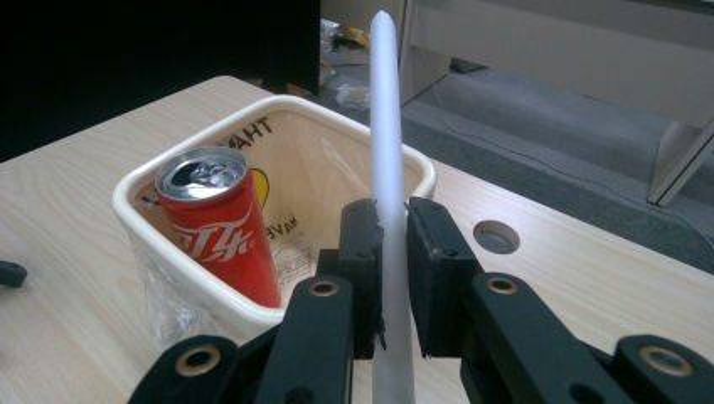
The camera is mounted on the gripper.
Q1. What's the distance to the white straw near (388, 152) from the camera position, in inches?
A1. Roughly 4.3 inches.

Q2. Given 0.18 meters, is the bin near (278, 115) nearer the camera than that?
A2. no

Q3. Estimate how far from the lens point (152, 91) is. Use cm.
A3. Close to 112.6 centimeters.

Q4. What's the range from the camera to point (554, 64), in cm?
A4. Roughly 136.5 centimeters from the viewpoint.

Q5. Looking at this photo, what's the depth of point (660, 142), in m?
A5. Approximately 1.716 meters.

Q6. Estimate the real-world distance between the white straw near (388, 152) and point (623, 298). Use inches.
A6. Close to 14.0 inches.

